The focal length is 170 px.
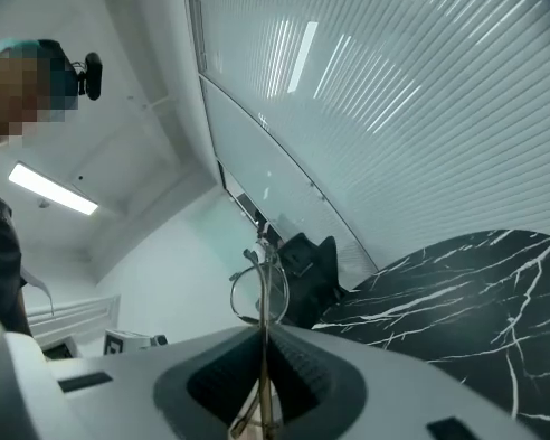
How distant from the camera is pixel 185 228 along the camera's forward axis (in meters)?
2.649

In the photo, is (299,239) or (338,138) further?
(299,239)

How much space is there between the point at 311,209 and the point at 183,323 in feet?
8.379

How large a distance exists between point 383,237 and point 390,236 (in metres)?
0.040

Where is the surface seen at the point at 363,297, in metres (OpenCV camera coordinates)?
(0.316, 0.261, 0.520)

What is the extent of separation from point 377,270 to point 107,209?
12.599 feet

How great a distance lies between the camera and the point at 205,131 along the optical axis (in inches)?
69.09

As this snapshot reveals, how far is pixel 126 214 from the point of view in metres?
2.548

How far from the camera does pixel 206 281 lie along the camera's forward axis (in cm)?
239.5

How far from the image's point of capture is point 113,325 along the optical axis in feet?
6.096

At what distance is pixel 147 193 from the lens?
9.057 feet

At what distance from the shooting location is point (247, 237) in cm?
274.2

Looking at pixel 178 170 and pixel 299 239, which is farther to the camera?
pixel 178 170

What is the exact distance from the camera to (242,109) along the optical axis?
0.984 meters

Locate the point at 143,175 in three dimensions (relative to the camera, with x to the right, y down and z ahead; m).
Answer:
(-2.384, -0.893, 2.584)

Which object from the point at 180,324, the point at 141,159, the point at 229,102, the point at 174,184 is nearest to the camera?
the point at 229,102

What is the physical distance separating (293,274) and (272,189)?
797 millimetres

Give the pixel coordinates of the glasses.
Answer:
(261, 289)
